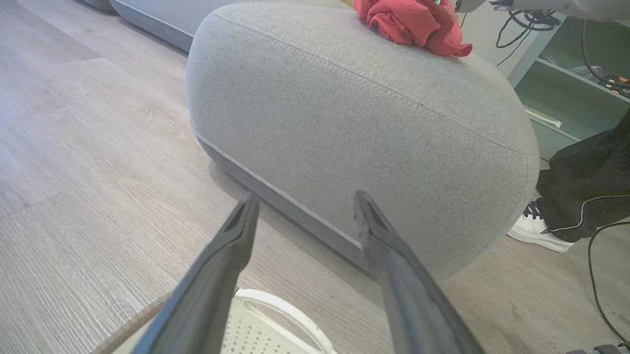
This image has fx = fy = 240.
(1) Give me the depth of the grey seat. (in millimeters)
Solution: about 283 mm
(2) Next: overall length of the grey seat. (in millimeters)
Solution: about 530 mm
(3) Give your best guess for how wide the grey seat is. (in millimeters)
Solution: about 327 mm
